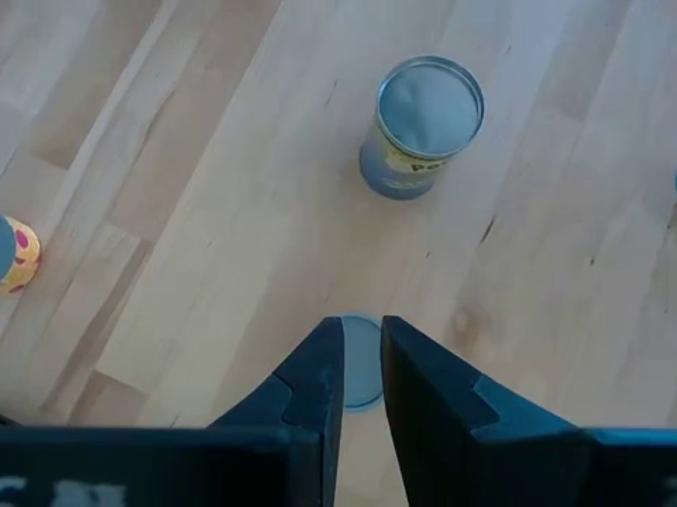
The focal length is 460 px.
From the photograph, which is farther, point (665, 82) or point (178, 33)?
point (665, 82)

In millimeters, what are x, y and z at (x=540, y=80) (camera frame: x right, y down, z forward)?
(175, -150, 405)

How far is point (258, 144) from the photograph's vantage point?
1.236 ft

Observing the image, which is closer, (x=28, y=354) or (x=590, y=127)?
(x=28, y=354)

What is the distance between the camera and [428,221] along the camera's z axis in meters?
0.378

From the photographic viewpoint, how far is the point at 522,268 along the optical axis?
14.87 inches

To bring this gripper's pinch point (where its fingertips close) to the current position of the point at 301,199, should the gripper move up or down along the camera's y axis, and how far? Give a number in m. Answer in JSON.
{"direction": "up", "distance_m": 0.064}

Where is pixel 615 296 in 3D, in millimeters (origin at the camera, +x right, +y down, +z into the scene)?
(225, 35, 380)

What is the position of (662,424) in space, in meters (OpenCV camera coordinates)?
(0.254, 0.135, 0.368)

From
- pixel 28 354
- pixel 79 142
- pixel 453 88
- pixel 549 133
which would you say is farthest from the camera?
pixel 549 133

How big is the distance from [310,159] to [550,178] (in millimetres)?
202

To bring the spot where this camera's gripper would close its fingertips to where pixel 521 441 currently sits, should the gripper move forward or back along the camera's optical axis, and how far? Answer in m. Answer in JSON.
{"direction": "back", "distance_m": 0.063}

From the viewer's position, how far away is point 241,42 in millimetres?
390

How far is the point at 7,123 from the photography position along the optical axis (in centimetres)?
36.3

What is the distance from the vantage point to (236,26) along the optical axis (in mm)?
391

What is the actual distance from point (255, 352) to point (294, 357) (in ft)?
0.925

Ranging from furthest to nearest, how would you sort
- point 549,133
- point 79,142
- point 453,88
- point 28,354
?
point 549,133 > point 79,142 > point 28,354 > point 453,88

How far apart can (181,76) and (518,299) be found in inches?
13.18

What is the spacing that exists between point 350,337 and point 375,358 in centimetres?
2.2

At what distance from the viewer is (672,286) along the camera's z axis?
385mm

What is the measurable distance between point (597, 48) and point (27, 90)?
1.619ft

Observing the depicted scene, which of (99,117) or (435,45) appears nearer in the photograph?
(99,117)

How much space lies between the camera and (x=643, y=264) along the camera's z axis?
386 mm

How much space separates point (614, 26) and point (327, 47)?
10.13 inches

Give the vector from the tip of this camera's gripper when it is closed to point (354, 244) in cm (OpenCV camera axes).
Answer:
(0.8, -2.7, 26.0)

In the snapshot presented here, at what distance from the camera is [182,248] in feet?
1.177

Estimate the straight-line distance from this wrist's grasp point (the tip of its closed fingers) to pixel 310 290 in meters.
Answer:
0.254
